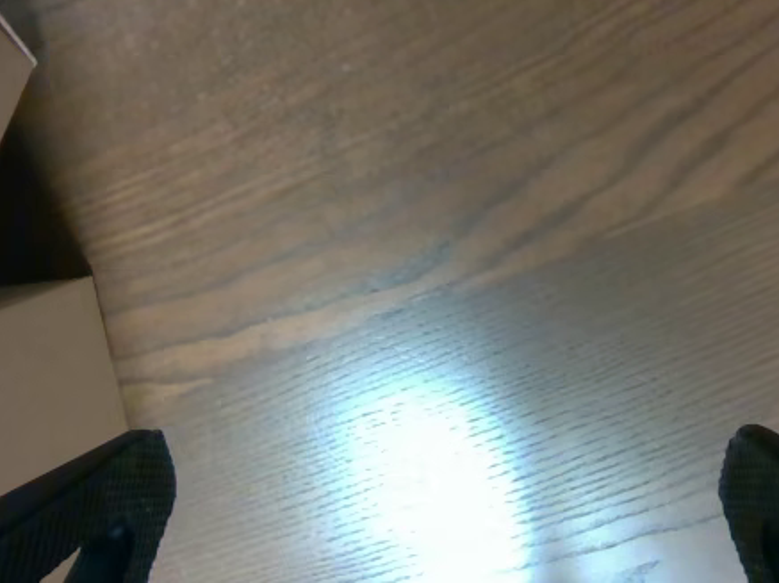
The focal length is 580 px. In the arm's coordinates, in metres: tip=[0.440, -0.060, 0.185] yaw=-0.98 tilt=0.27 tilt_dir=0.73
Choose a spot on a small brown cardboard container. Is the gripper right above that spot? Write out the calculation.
Small brown cardboard container: at (8, 352)
Spot straight below the gripper: (461, 267)
Error right in the image ≈ -0.185 m
Error up in the image ≈ -0.026 m
Image right, in the arm's axes = (cos(yaw), sin(yaw)) = (cos(-0.98), sin(-0.98)) = (0.557, -0.830)
Image up, in the arm's axes = (-sin(yaw), cos(yaw)) = (0.830, 0.557)
Move = error right * image right + error up * image up = -0.185 * (0.557, -0.830) + (-0.026) * (0.830, 0.557) = (-0.125, 0.139) m
New position = tip + move = (0.440, -0.060) + (-0.125, 0.139) = (0.315, 0.079) m
Distance to move = sqrt((-0.125)^2 + 0.139^2) = 0.187 m
Lined up (within 0.02 m)? 0.187 >= 0.02, so no
